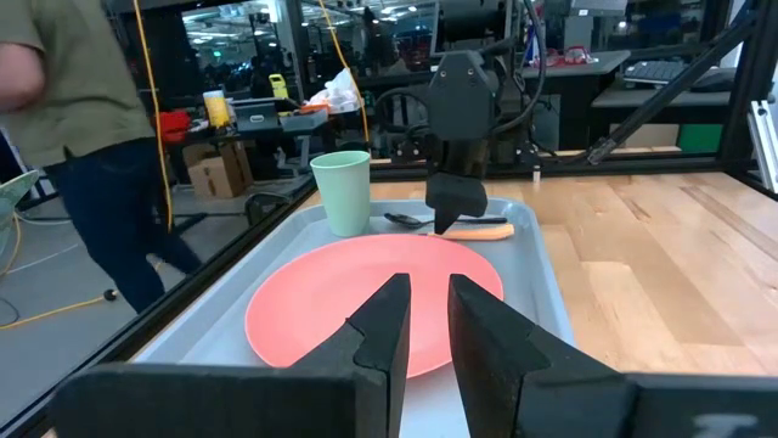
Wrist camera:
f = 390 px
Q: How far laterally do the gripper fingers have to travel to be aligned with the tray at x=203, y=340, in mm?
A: left: 191 mm
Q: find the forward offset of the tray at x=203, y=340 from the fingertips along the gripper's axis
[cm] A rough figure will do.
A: 21 cm
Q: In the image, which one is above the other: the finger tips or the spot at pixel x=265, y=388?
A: the finger tips
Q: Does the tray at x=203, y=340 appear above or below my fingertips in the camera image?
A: below
